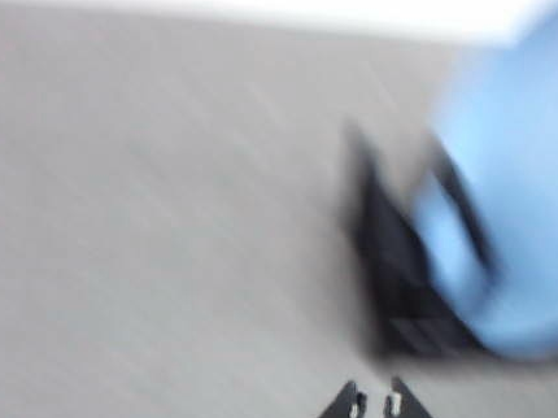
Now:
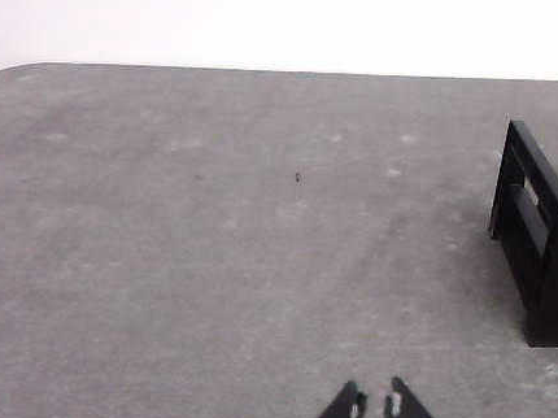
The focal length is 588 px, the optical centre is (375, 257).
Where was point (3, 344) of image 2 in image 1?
out of view
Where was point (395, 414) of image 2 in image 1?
on the gripper
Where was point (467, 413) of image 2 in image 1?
out of view
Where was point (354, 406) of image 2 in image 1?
on the gripper
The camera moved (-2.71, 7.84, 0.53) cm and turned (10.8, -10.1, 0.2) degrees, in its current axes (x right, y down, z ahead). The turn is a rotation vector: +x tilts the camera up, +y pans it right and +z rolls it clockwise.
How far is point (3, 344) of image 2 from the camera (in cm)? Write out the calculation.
In image 1: out of view, so can't triangulate
Depth by eye ~ 29.1 cm
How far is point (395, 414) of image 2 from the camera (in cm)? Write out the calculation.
In image 1: it moves with the camera, so can't triangulate
Depth by eye ~ 10.7 cm
